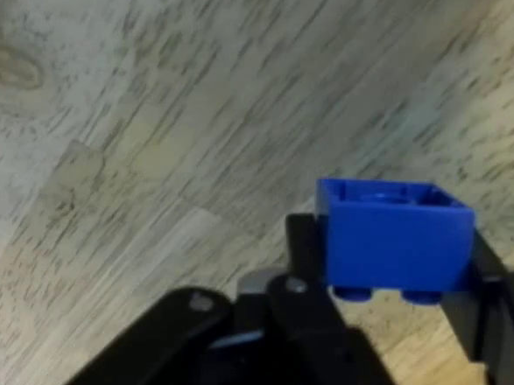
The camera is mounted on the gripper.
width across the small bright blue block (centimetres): 3
